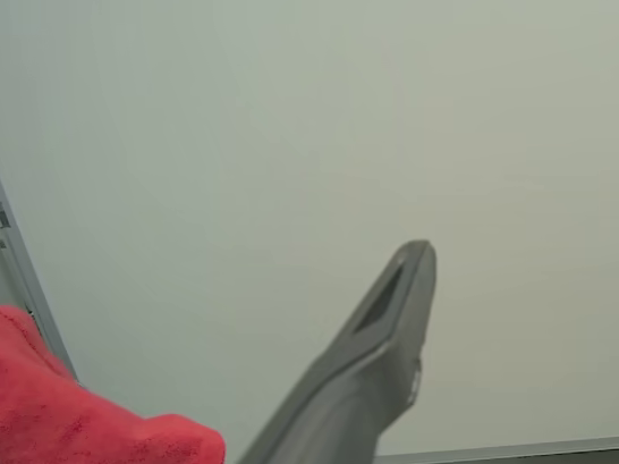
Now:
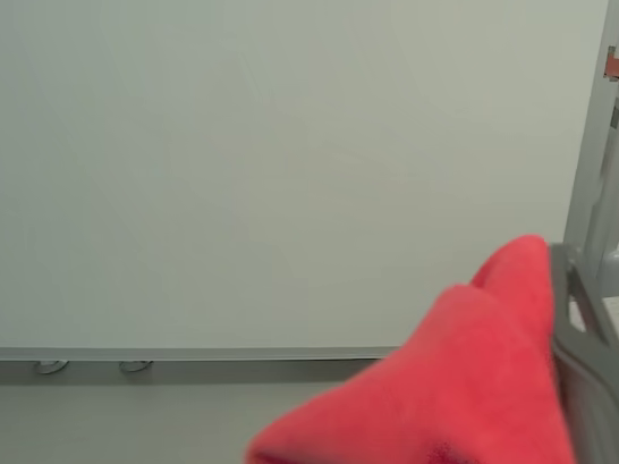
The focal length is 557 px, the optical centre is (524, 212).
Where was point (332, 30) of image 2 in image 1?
[533, 156]
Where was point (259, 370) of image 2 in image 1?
out of view
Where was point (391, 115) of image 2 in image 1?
[589, 218]
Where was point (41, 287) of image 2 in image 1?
hidden
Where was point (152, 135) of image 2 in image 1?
hidden
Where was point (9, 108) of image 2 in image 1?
[299, 262]
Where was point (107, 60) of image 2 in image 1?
[366, 213]
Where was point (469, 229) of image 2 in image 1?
out of view
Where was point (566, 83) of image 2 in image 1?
out of view
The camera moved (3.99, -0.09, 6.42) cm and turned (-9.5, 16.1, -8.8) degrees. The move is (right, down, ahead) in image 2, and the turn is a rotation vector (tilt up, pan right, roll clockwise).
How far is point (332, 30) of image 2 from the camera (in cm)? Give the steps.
Match in image 1: (533, 156)
Lens distortion: small
With the camera's turn undone = (533, 156) rotated by (9.5, -16.1, 8.8) degrees = (388, 46)
Disparity in x = 388 - 332 = 56 px
Pixels from centre = 388 - 524 = -136 px
Depth = (focal length * move right - pixels from centre * move ahead) / disparity = (557 * 3.99 - (-136) * 6.42) / 56 = (2222.43 - (-873.12)) / 56 = 3095.55 / 56 = 55.3 cm
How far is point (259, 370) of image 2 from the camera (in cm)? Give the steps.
Match in image 1: out of view, so can't triangulate
Depth by eye ~ 77.7 cm
